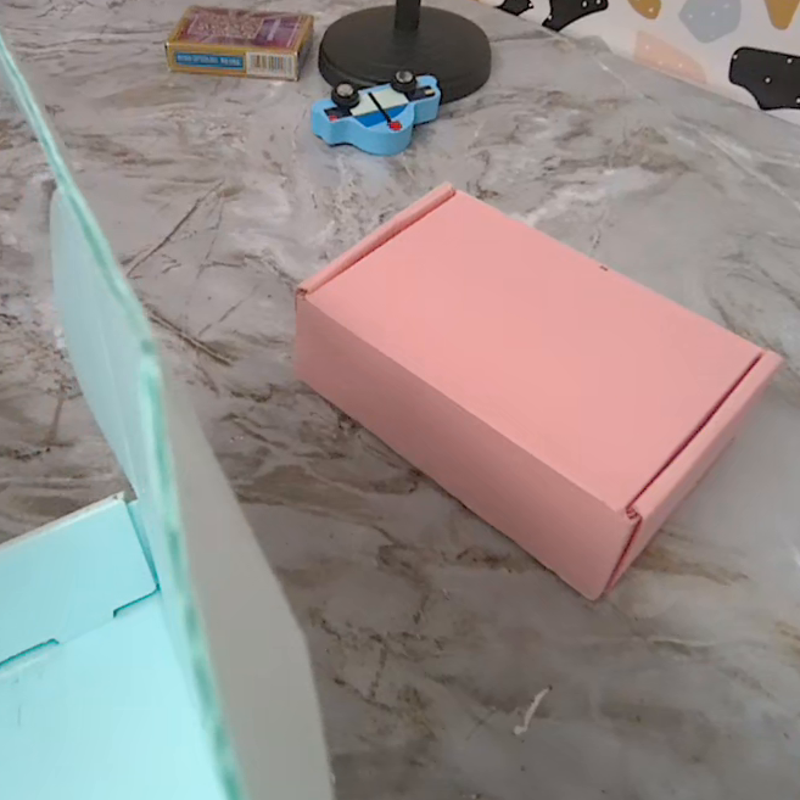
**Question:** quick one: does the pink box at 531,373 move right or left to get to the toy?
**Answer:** Left.

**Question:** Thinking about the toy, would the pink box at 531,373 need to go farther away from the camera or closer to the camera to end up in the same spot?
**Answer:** Farther.

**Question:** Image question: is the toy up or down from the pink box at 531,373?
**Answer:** Up.

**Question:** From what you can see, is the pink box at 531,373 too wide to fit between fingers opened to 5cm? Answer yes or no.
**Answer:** Yes.

